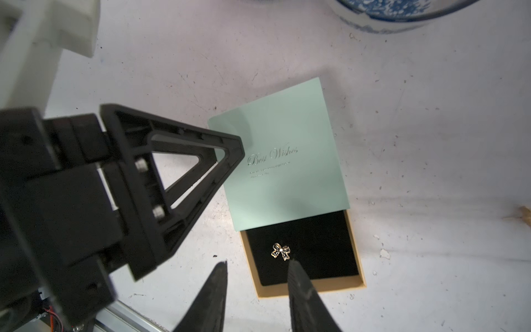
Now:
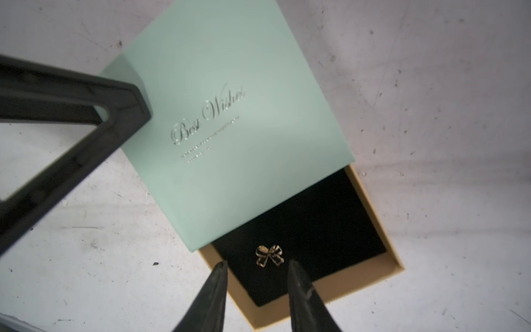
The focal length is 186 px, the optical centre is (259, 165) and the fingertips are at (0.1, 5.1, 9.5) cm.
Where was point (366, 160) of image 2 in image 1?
[374, 193]
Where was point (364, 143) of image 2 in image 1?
[372, 182]
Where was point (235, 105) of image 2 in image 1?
[289, 155]
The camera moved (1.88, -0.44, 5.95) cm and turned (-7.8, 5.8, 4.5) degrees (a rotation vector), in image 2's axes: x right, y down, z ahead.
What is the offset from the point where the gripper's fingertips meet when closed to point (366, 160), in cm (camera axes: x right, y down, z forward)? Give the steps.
In image 1: (374, 193)
Lens distortion: small
With the camera's turn undone = (374, 193) rotated by (7.8, -5.8, -4.5) degrees = (349, 159)
Parallax in x = 349 - 366 = -17 px
Pixels from centre = 349 - 259 = 90 px
Depth = (focal length × move right - pixels from centre × move ahead) / parallax = (186 × 1.88 - 90 × 5.95) / (-17) = (349.68 - 535.5) / (-17) = -185.82 / (-17) = 10.9 cm
Right of the camera = (x - centre x) × depth / focal length = (366 - 259) × 10.9 / 186 = 6.3 cm
Down from the camera = (y - centre y) × depth / focal length = (160 - 165) × 10.9 / 186 = -0.3 cm
Offset = (right, down, depth) - fingertips = (6.3, -0.3, 10.9) - (0.1, 5.1, 9.5) = (6.2, -5.4, 1.4) cm
Between the fingers? no
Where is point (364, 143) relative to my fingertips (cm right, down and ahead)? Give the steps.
In image 1: (372, 182)
Lens distortion: small
With the camera's turn undone = (372, 182) rotated by (7.8, -5.8, -4.5) degrees = (348, 149)
Parallax in x = 348 - 364 = -16 px
Pixels from centre = 348 - 259 = 89 px
Depth = (focal length × move right - pixels from centre × move ahead) / parallax = (186 × 1.88 - 89 × 5.95) / (-16) = (349.68 - 529.55) / (-16) = -179.87 / (-16) = 11.2 cm
Right of the camera = (x - centre x) × depth / focal length = (364 - 259) × 11.2 / 186 = 6.3 cm
Down from the camera = (y - centre y) × depth / focal length = (143 - 165) × 11.2 / 186 = -1.3 cm
Offset = (right, down, depth) - fingertips = (6.3, -1.3, 11.2) - (0.1, 5.1, 9.5) = (6.2, -6.4, 1.7) cm
Between the fingers? no
